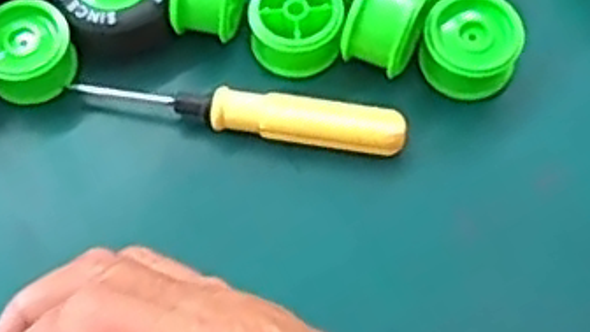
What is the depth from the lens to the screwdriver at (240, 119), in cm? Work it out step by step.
Edge pixels: (69, 89), (407, 136)
Physical span across the view ≈ 12.2 cm
Apparent span = √((407 - 69)² + (136 - 89)²) = 341 px
Focal length ≈ 980 px
Distance from the camera = focal length × physical span / apparent span = 980 × 12.2 / 341 = 35.1 cm
